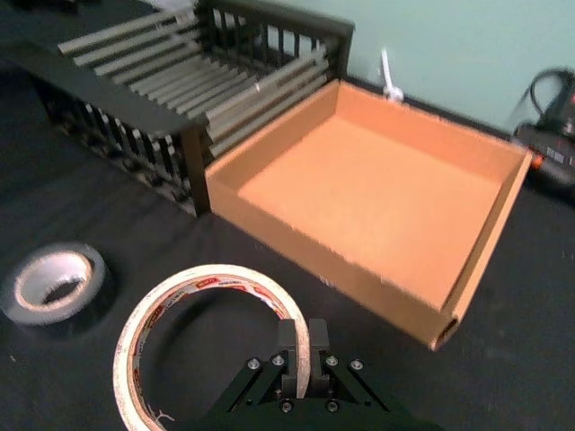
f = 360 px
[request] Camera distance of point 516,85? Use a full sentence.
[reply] The photo places point 516,85 at a depth of 0.372 meters.
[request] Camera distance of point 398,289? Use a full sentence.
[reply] The photo places point 398,289 at a depth of 0.205 meters.
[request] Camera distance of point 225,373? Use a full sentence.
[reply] The photo places point 225,373 at a depth of 0.207 meters.
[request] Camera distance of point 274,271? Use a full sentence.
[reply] The photo places point 274,271 at a depth of 0.256 meters.
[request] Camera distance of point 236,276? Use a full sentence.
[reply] The photo places point 236,276 at a depth of 0.190 meters.
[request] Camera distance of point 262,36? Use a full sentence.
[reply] The photo places point 262,36 at a depth of 0.409 meters.
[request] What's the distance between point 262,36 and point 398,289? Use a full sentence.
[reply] The distance of point 262,36 from point 398,289 is about 0.340 meters.
